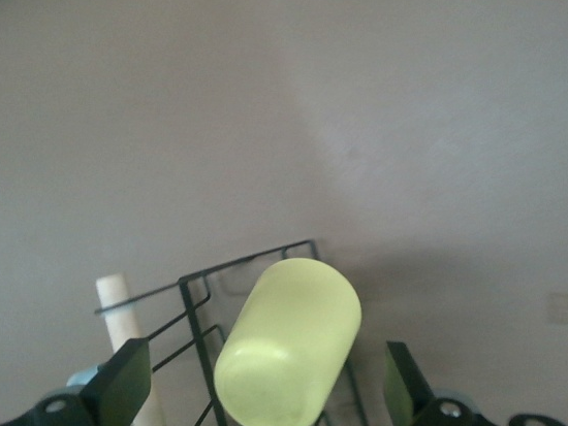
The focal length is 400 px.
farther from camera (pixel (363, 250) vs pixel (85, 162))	pixel (85, 162)
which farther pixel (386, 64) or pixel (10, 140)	pixel (10, 140)
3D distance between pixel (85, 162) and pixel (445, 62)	35.2 cm
